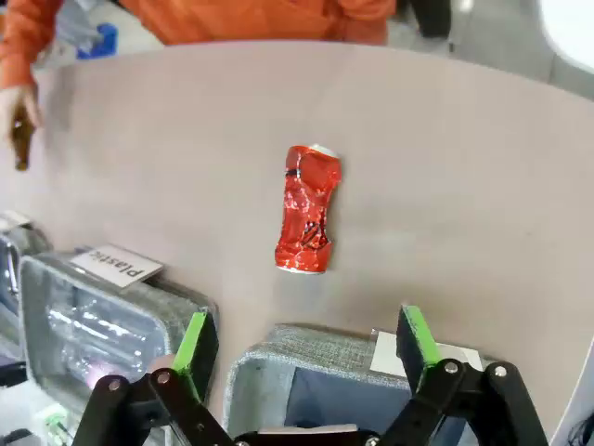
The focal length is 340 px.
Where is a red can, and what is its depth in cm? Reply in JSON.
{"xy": [308, 209], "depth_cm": 31.8}
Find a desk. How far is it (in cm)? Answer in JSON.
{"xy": [483, 186], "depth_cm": 30.9}
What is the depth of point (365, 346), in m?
0.305
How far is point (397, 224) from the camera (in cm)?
33.3
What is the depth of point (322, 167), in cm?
32.1
